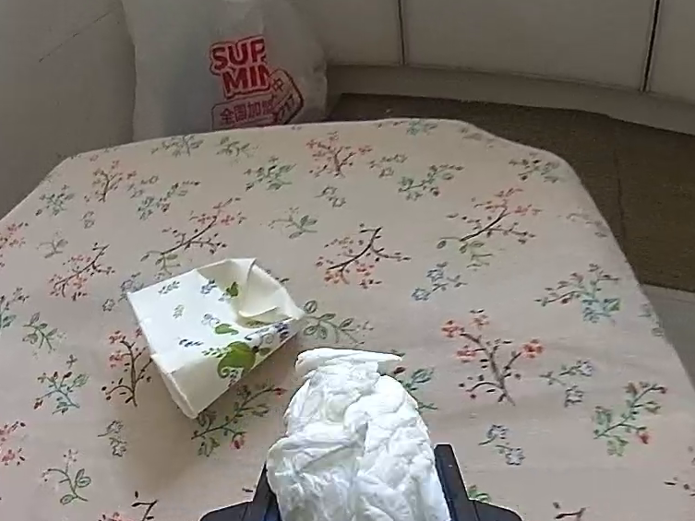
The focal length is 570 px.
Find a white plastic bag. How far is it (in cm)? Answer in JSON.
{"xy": [227, 50], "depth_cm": 72.8}
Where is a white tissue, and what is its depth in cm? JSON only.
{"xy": [351, 470], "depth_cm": 10.0}
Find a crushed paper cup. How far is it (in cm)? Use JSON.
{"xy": [217, 320], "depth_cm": 29.7}
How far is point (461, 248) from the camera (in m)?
0.351
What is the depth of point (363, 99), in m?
0.968
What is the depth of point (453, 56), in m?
0.856
